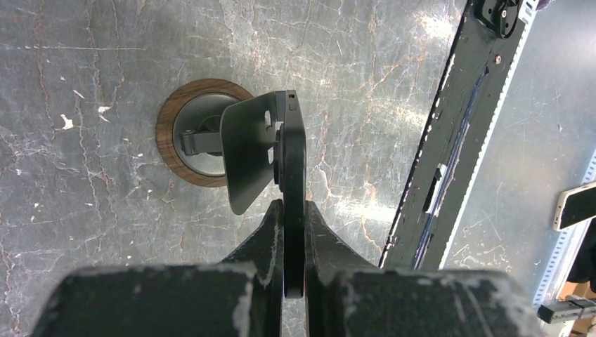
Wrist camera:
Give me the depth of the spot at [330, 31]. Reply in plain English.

Approximately 11.5 in.

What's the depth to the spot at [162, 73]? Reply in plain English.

Roughly 9.4 in.

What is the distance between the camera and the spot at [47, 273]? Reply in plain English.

Estimated at 9.2 in.

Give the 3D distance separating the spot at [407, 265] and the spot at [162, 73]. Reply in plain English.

About 15.0 in, straight-line.

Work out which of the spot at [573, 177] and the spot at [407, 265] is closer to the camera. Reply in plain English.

The spot at [407, 265] is closest.

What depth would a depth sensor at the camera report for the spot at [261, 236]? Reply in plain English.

Roughly 3.8 in from the viewpoint.

